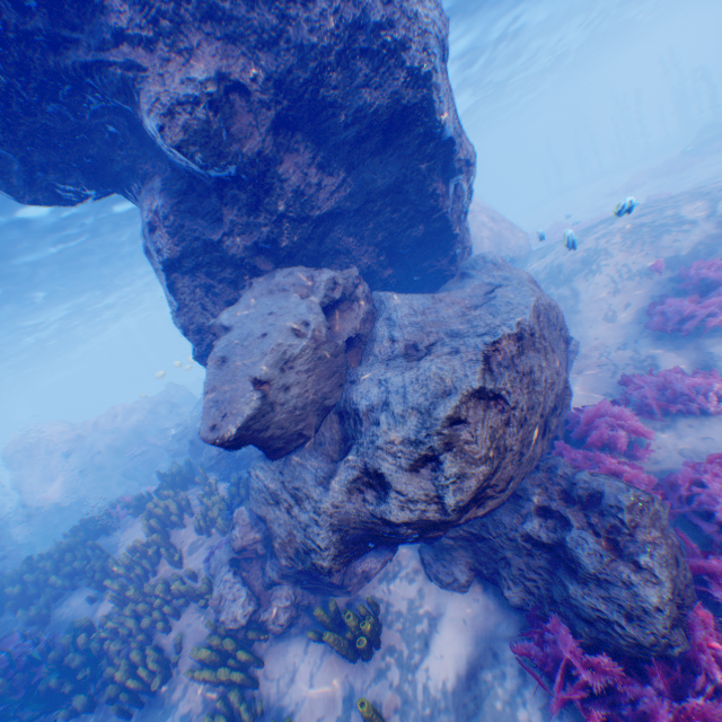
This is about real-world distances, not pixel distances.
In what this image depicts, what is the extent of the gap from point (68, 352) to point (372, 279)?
193 feet

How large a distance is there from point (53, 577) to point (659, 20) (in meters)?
70.8

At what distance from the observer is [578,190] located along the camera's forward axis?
143 feet

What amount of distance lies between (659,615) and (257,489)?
15.8 feet

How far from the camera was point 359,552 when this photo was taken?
471cm

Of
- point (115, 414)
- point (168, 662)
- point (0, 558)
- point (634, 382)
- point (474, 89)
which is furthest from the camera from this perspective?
point (474, 89)

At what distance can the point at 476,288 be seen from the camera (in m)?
7.34

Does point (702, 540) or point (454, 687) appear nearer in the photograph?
point (454, 687)

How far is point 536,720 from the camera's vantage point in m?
3.85

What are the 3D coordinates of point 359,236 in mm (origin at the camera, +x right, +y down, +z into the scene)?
(-34, -2513, 7277)

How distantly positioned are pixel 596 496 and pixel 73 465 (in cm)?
2292

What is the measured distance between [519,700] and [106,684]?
684 cm

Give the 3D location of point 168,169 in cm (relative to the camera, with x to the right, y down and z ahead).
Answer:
(-321, -319, 603)

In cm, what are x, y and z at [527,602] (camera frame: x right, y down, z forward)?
(211, 307, 458)

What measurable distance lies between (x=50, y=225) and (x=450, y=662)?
2142 cm

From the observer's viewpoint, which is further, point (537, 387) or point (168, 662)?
point (168, 662)

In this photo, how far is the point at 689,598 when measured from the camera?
3881 millimetres

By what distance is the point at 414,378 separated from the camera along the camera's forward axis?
4668 millimetres

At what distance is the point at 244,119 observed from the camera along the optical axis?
199 inches

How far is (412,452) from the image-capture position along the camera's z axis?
421 cm

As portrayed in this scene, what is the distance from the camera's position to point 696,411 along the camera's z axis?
6418 mm

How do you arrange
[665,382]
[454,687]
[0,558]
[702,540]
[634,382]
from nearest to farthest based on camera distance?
[454,687] < [702,540] < [665,382] < [634,382] < [0,558]

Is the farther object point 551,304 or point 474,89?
point 474,89
